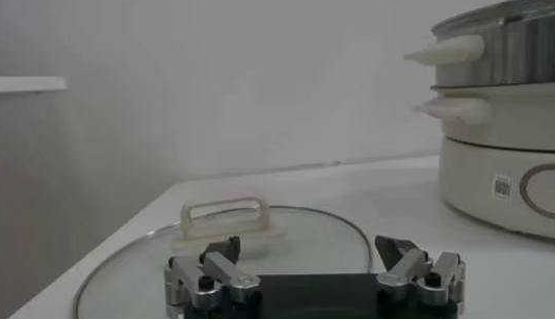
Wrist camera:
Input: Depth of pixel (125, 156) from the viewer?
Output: Approximately 0.708 m.
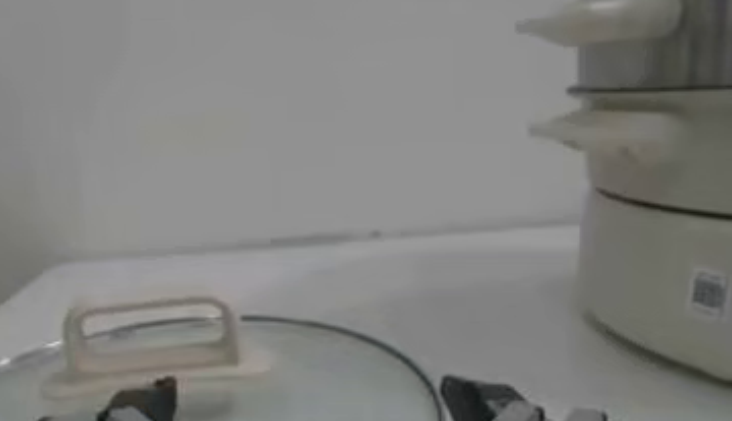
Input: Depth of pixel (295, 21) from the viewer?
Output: Approximately 0.653 m.
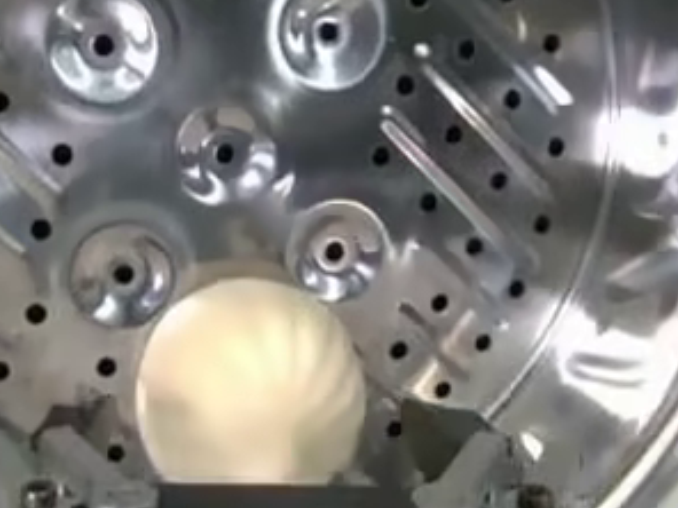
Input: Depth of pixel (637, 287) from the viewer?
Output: Approximately 0.271 m.
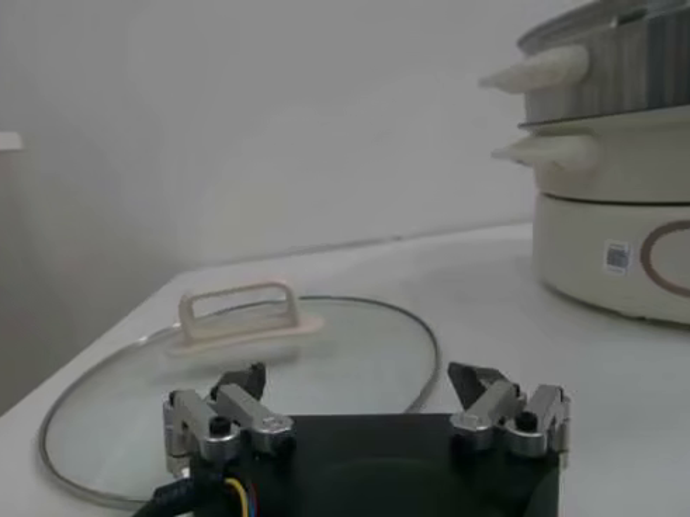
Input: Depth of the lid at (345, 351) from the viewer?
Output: Approximately 0.362 m.
